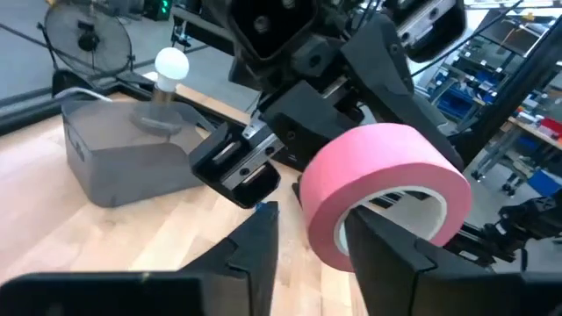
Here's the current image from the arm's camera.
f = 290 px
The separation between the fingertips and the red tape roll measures 3 cm.
